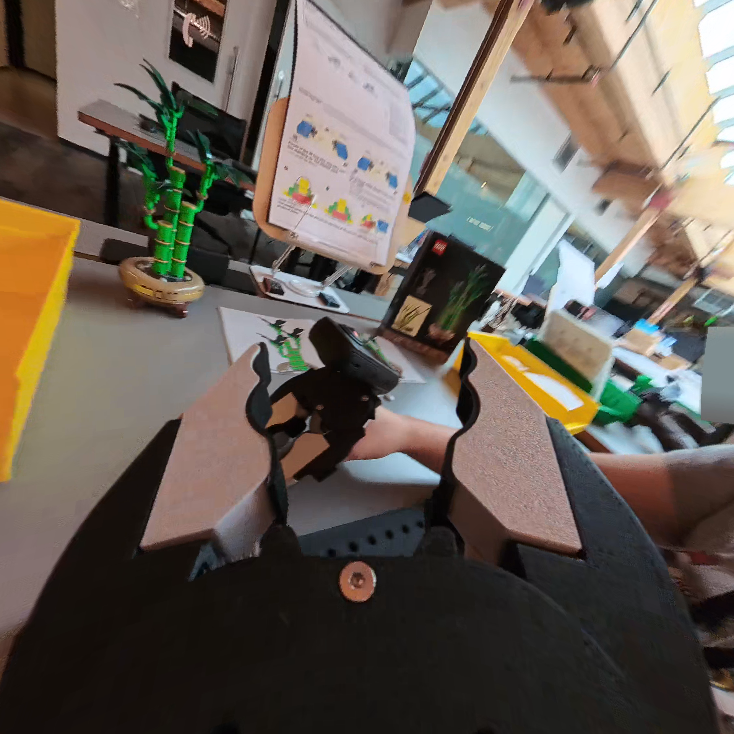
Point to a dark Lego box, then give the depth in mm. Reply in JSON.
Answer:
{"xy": [440, 294], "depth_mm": 706}

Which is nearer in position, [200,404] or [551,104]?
[200,404]

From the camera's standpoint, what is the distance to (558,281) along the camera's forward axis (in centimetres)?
141.8

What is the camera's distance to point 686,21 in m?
3.343

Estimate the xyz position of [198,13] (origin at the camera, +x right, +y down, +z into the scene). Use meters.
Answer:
(-1.678, -3.518, 3.069)

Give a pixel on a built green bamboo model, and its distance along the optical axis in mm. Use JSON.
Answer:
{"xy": [171, 222], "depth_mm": 417}

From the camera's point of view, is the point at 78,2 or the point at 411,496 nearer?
the point at 411,496

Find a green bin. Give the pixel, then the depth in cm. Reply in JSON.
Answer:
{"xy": [619, 401], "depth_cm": 92.3}

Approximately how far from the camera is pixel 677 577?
277mm

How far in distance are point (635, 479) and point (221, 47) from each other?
16.192 feet

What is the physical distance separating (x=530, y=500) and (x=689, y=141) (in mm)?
7385

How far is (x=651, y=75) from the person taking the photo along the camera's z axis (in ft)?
11.768

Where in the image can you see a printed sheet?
[254, 337]

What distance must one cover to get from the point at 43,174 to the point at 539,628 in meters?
3.800

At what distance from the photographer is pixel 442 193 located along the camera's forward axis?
16.005 ft

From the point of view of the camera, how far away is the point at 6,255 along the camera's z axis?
33.4cm

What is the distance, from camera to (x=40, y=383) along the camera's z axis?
284 mm

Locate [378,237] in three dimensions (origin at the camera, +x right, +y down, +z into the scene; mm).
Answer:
(26, -296, 708)

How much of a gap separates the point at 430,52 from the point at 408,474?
16.388 feet

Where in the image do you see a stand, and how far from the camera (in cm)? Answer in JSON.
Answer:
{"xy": [269, 172], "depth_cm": 55.5}

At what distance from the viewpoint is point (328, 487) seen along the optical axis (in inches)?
12.99

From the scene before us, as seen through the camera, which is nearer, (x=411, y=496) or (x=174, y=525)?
(x=174, y=525)
